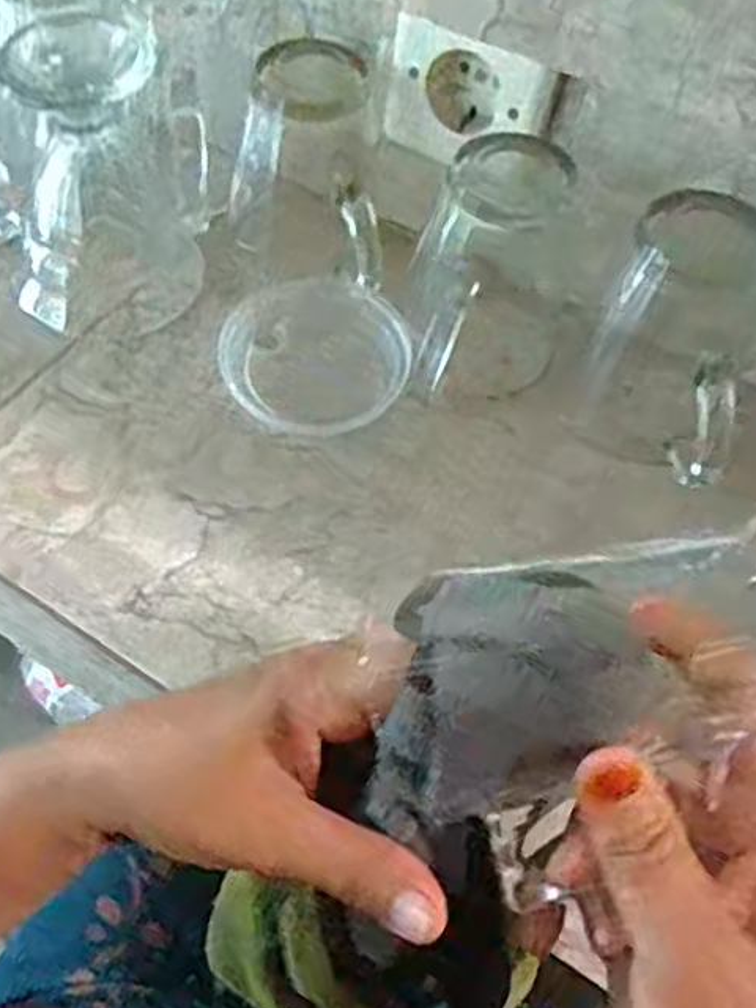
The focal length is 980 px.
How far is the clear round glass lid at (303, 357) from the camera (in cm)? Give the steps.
Endpoints: (216, 357), (413, 357)
Physical size ≈ 9.6 cm
Size in pixels = 413 − 216 = 197 px
Depth = focal length × physical size / size in pixels = 980 × 9.6 / 197 = 47.8 cm
